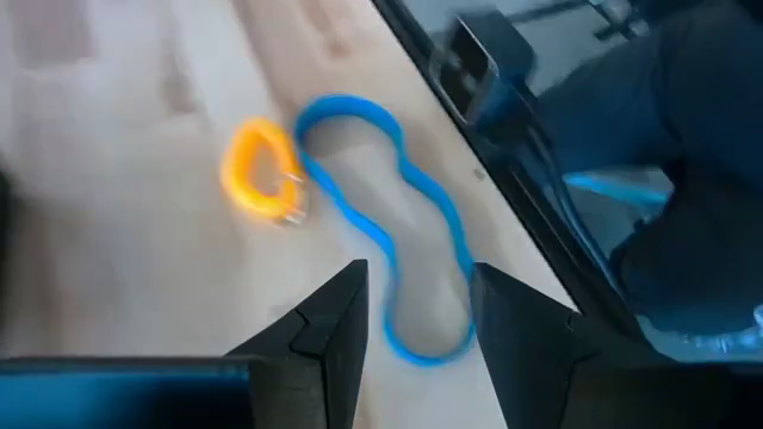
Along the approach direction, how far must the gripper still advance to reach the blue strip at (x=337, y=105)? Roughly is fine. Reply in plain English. Along the gripper's pointing direction, the blue strip at (x=337, y=105) lies ahead of the fingertips by 13 centimeters.
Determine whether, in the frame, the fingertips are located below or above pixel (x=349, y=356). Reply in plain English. In the frame, the fingertips are above pixel (x=349, y=356).
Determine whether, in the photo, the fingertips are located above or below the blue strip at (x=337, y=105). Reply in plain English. The fingertips appear below the blue strip at (x=337, y=105) in the photo.
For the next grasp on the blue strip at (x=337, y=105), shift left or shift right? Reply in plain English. Relative to the gripper, the blue strip at (x=337, y=105) is on the left.
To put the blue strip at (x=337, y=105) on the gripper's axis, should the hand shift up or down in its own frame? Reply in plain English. For pointing at the blue strip at (x=337, y=105), the required vertical shift in the end effector's frame is up.
